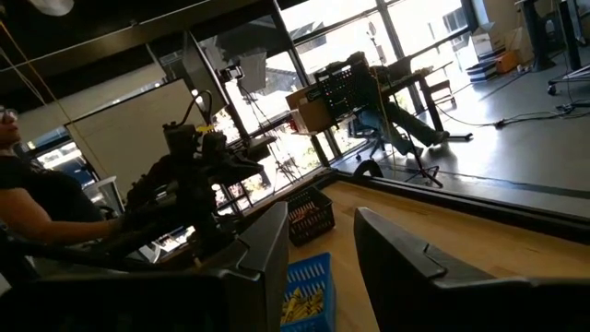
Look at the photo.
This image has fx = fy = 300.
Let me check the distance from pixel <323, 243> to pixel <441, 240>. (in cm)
around 20.4 centimeters
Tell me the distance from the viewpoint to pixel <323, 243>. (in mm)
around 539 millimeters
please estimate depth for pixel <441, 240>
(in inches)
around 16.0 inches
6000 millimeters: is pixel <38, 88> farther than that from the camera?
nope
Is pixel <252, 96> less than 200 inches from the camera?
yep
